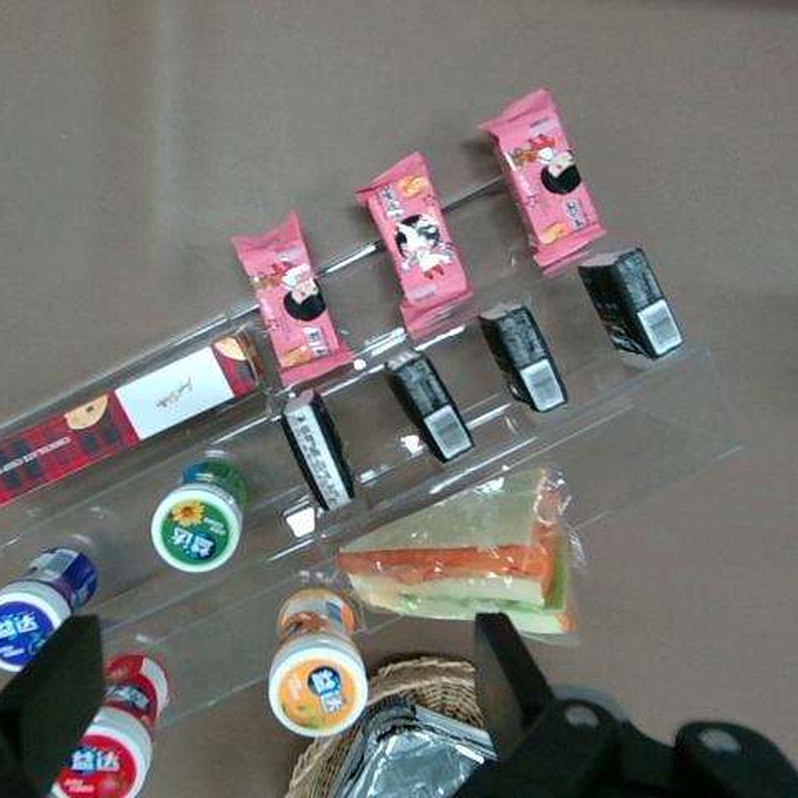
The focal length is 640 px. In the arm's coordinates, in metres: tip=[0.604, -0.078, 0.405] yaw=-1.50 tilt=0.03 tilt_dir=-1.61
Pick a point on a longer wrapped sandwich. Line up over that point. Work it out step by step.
Longer wrapped sandwich: pixel (471, 566)
Going straight down, the gripper lands at: (311, 428)
Error right in the picture ≈ 0.087 m
Error up in the picture ≈ -0.063 m
Picture right, in the arm's axes = (cos(yaw), sin(yaw)) = (cos(-1.50), sin(-1.50)) = (0.071, -0.997)
Picture up, in the arm's axes = (-sin(yaw), cos(yaw)) = (0.997, 0.071)
Move = error right × picture right + error up × picture up = 0.087 × (0.071, -0.997) + (-0.063) × (0.997, 0.071) = (-0.057, -0.091) m
Target = tip + move = (0.604, -0.078) + (-0.057, -0.091) = (0.547, -0.169) m
Distance to move = √((-0.057)² + (-0.091)²) = 0.107 m
Lined up to begin with (within 0.02 m)? 0.107 ≥ 0.02, so no
